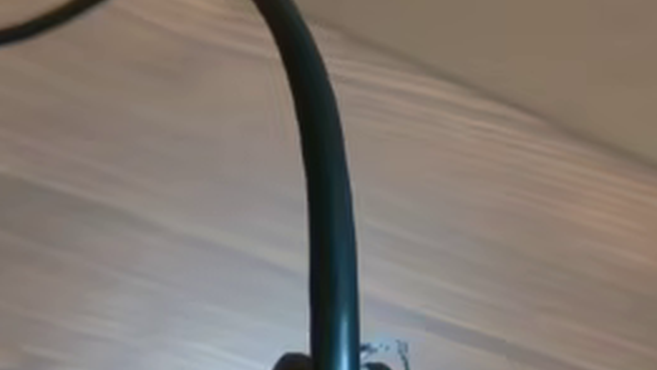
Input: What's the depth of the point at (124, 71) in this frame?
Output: 49.1 centimeters
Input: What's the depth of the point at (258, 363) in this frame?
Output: 46.6 centimeters
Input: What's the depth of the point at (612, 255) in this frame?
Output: 56.6 centimeters
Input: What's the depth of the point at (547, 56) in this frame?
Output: 52.2 centimeters
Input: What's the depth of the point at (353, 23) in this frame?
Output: 54.0 centimeters
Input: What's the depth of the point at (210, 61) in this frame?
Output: 51.2 centimeters
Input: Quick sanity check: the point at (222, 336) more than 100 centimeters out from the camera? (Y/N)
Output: N
